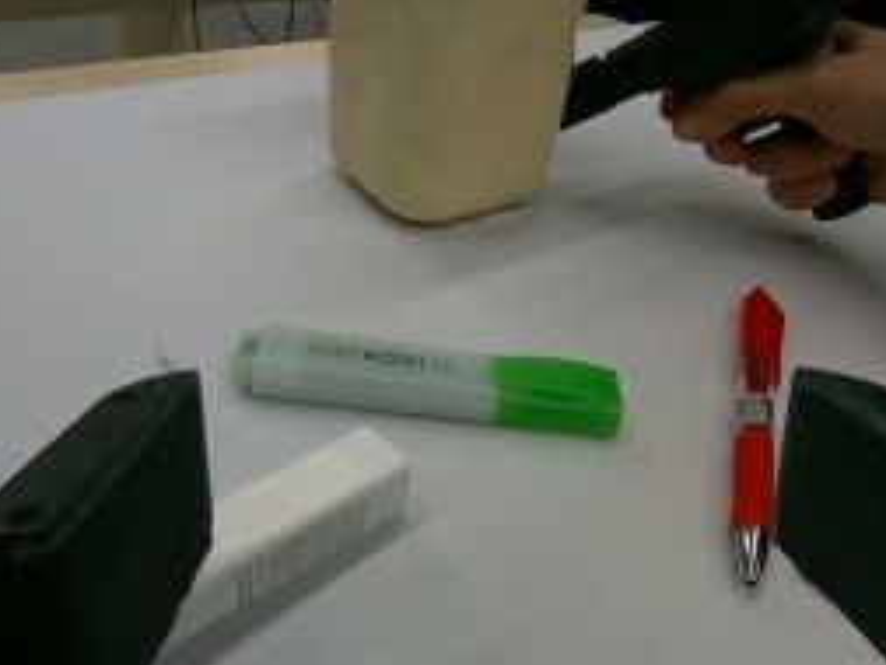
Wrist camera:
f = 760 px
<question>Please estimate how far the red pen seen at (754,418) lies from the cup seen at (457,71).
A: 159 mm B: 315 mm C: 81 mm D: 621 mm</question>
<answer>A: 159 mm</answer>
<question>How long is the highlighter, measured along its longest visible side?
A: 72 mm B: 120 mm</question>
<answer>B: 120 mm</answer>
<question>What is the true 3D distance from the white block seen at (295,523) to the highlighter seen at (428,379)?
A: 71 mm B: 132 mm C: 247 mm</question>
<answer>A: 71 mm</answer>
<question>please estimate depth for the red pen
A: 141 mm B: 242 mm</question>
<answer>B: 242 mm</answer>
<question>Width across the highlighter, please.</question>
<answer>23 mm</answer>
